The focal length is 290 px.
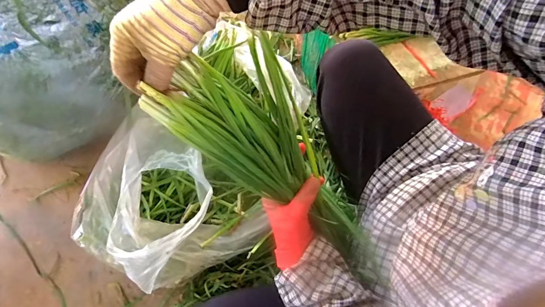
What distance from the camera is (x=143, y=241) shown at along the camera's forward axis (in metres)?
0.497

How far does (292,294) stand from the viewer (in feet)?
1.249

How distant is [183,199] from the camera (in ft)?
1.996

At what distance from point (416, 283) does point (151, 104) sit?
307 millimetres

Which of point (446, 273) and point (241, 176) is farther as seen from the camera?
point (241, 176)

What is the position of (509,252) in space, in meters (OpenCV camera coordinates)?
(0.170, 0.071, 0.211)

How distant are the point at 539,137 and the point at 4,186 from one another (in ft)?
3.757

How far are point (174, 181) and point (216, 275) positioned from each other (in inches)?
9.79

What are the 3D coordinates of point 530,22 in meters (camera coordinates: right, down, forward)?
(0.178, -0.091, 0.204)

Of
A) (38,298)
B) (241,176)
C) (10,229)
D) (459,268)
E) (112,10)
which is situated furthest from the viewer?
(10,229)

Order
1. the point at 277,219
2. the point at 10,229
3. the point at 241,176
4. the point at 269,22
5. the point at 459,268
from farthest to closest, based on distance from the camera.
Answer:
the point at 10,229 → the point at 277,219 → the point at 241,176 → the point at 269,22 → the point at 459,268

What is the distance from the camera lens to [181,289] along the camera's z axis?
0.695 metres

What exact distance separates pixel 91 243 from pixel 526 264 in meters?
0.612

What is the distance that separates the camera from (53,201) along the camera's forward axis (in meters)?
0.821

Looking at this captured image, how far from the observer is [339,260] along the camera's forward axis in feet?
1.300

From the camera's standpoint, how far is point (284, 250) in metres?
0.397

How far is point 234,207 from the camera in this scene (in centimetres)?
60.6

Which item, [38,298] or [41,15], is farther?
[38,298]

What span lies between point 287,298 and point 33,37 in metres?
0.613

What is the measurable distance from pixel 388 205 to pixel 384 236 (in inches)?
1.95

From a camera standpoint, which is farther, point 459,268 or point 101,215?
point 101,215

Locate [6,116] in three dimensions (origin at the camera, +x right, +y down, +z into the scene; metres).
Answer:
(-0.554, -0.077, 0.614)

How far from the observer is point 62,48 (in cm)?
56.7
